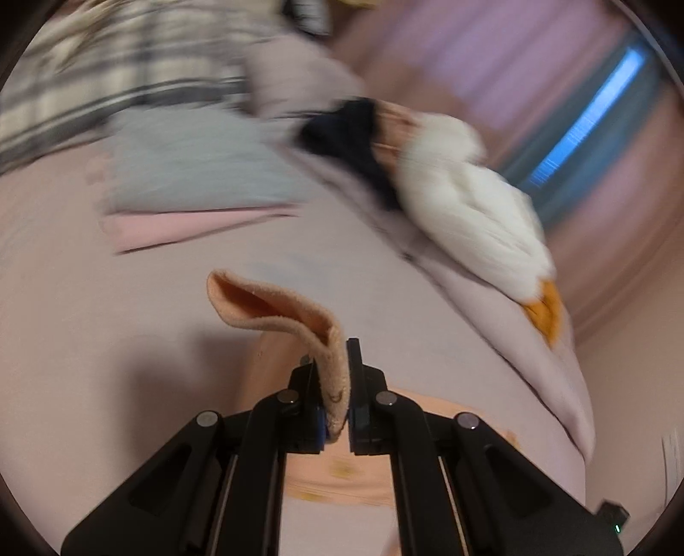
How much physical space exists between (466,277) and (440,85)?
842 millimetres

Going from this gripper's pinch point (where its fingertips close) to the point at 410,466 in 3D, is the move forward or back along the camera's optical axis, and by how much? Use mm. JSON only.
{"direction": "back", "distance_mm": 82}

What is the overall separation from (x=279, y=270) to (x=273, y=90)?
0.435 m

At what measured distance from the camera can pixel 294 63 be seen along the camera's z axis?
1.419 feet

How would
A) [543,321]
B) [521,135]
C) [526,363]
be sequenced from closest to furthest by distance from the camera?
1. [526,363]
2. [543,321]
3. [521,135]

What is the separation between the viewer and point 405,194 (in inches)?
19.76

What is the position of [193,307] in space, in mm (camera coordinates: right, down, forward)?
(-147, 26, 228)

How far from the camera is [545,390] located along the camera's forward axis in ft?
1.689

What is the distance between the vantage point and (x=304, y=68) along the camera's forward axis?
45.0cm

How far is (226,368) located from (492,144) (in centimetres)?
115.8

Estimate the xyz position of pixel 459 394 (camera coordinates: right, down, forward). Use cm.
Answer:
(19.2, 18.6, 37.1)

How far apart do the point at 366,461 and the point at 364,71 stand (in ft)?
4.081

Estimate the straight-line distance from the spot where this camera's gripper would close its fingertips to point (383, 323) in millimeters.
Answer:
251

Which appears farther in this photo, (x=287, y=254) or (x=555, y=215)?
(x=555, y=215)

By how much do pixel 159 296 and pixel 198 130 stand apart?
25.5cm

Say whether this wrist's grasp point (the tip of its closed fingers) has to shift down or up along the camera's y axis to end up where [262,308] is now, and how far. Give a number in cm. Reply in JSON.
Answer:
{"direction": "up", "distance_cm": 2.3}

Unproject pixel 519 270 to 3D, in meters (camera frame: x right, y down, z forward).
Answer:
(0.418, -0.025, 0.519)

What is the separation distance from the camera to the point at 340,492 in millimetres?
188

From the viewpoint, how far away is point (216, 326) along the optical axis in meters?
0.233

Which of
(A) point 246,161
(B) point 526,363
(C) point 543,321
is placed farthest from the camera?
(C) point 543,321

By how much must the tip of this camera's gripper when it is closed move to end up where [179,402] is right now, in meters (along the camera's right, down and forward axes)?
(-0.134, 0.066, 0.038)

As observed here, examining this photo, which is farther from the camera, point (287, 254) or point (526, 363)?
point (526, 363)

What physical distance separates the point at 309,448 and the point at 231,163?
364 mm

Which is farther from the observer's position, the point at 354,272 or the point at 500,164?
the point at 500,164

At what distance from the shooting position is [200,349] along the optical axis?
209 mm

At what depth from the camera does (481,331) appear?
0.548m

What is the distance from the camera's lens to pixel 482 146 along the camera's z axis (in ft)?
2.848
